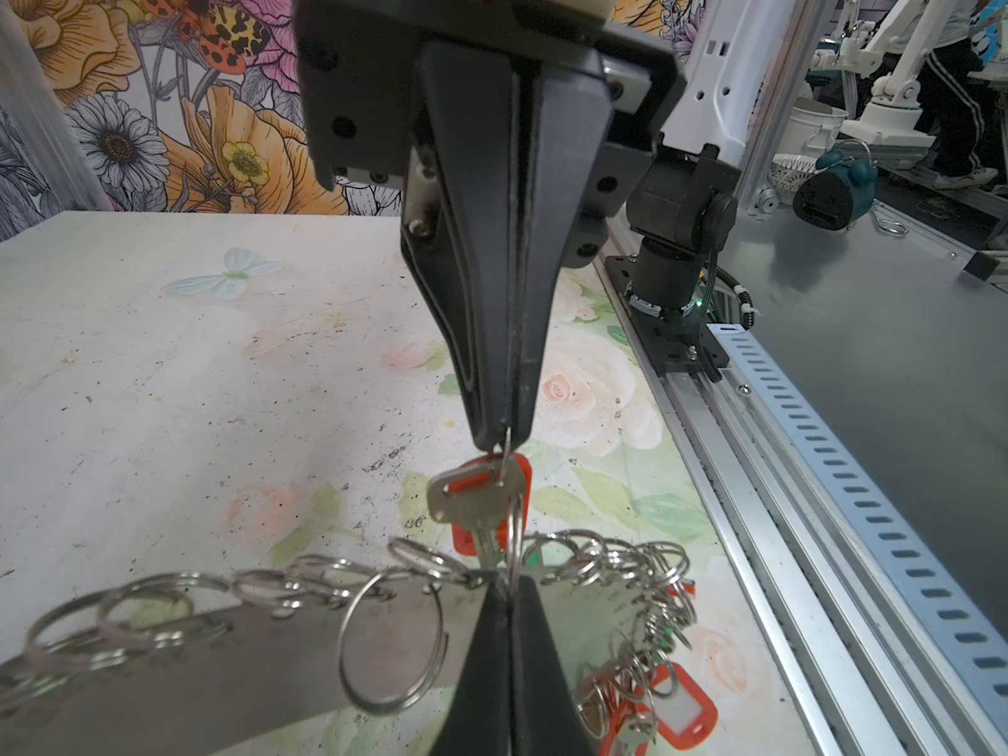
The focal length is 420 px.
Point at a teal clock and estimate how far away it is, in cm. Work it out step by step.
Pixel: (832, 189)
Edges: (813, 174), (868, 211)
Size in the image = √((868 − 813)² + (211 − 174)²) = 66 px
True size ≈ 9.2 cm
Depth = focal length × true size ÷ size in the image = 420 × 9.2 ÷ 66 = 58.5 cm
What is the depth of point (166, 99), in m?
0.579
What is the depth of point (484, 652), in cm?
7.3
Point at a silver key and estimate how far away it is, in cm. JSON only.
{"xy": [476, 501], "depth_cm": 10.2}
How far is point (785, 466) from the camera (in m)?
0.310
